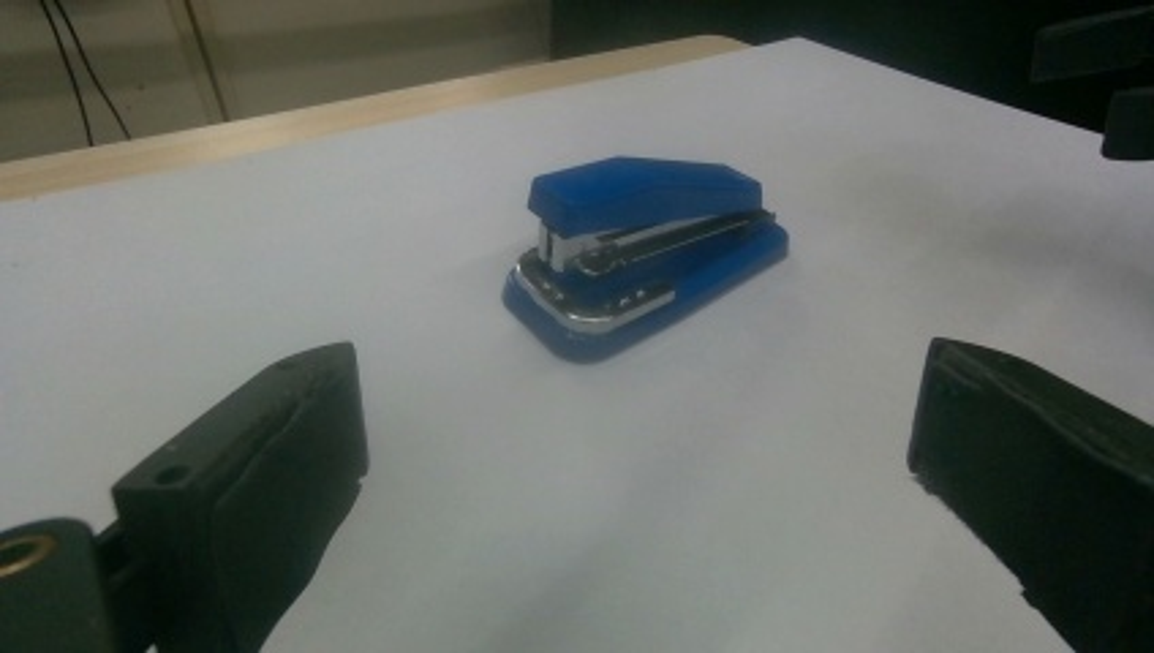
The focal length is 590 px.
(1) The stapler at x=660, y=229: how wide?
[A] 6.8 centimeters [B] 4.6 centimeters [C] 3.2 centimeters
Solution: A
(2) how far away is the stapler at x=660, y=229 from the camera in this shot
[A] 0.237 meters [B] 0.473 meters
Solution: A
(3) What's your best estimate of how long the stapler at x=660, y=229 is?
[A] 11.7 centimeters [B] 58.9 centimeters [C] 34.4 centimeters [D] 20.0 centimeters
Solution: A
